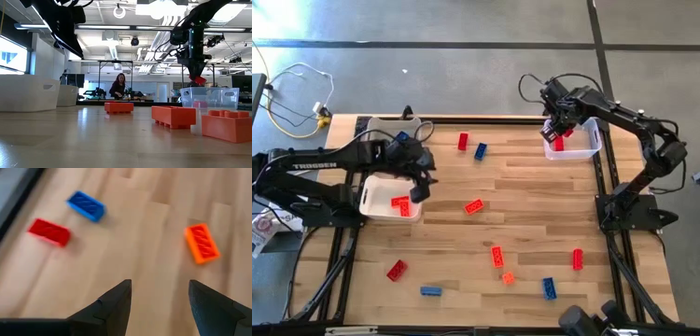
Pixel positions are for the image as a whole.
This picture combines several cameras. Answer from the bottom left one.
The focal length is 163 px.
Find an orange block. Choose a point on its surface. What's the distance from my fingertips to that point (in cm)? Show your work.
Where the fingertips would meet: at (162, 287), depth ~ 11.0 cm
Orange block: at (201, 243), depth ~ 27.1 cm
Forward = object depth - fingertip depth = 27.1 - 11.0 = 16.1 cm
Right of the fingertips ~ 8.1 cm
Down from the fingertips ~ -4.6 cm
Distance = sqrt(forward**2 + right**2 + down**2) = sqrt(16.1**2 + 8.1**2 + (-4.6)**2) = 18.6 cm
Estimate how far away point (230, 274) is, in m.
0.27
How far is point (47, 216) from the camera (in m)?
0.31
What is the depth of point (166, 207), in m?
0.32
